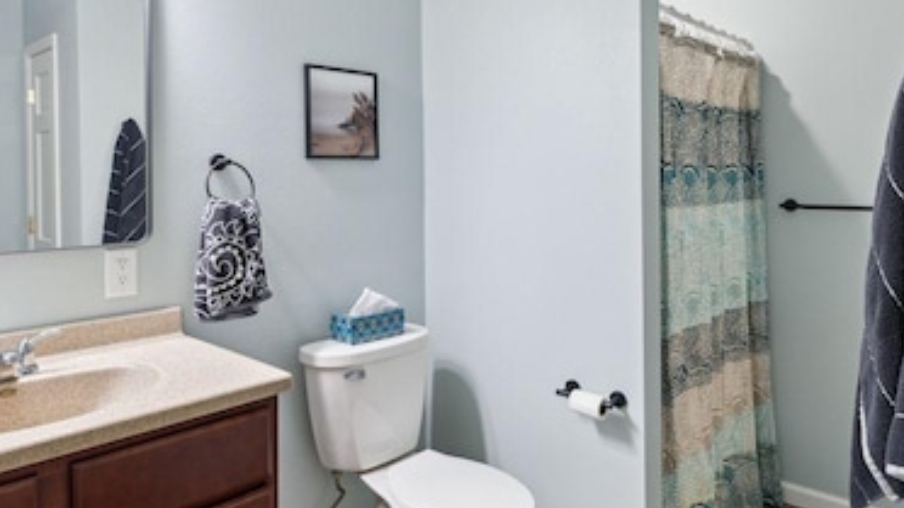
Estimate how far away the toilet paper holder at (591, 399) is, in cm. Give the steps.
Endpoints: (555, 392), (625, 409)
True span ≈ 21.5 cm
Span in the image = sqrt((625 - 555)^2 + (409 - 392)^2) = 72 px
Focal length ≈ 670 px
Distance from the camera = focal length * true span / span in the image = 670 * 21.5 / 72 = 200.1 cm
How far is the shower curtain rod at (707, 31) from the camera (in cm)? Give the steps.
Endpoints: (657, 13), (757, 57)
True span ≈ 41.4 cm
Span in the image = sqrt((757 - 657)^2 + (57 - 13)^2) = 109 px
Distance from the camera = focal length * true span / span in the image = 670 * 41.4 / 109 = 254.5 cm
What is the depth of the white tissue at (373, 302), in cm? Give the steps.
Endpoints: (348, 315), (398, 302)
True span ≈ 16.6 cm
Span in the image = sqrt((398 - 348)^2 + (315 - 302)^2) = 52 px
Distance from the camera = focal length * true span / span in the image = 670 * 16.6 / 52 = 213.9 cm
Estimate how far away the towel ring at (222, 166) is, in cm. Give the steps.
Endpoints: (204, 182), (255, 182)
True span ≈ 14.8 cm
Span in the image = 255 - 204 = 51 px
Distance from the camera = focal length * true span / span in the image = 670 * 14.8 / 51 = 194.4 cm
